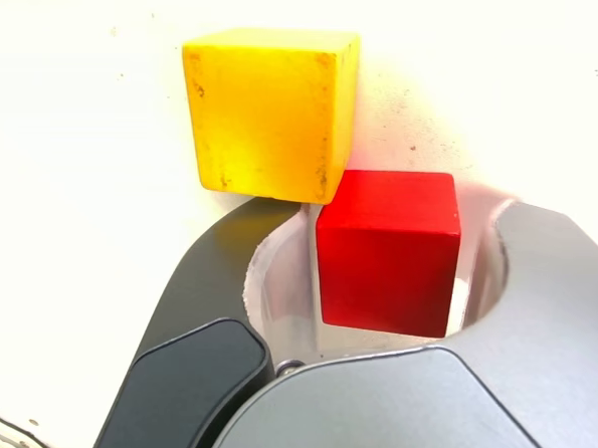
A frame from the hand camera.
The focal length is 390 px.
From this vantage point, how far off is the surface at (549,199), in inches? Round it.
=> Looks like 5 inches.
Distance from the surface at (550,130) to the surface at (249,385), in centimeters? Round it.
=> It's about 12 centimeters.
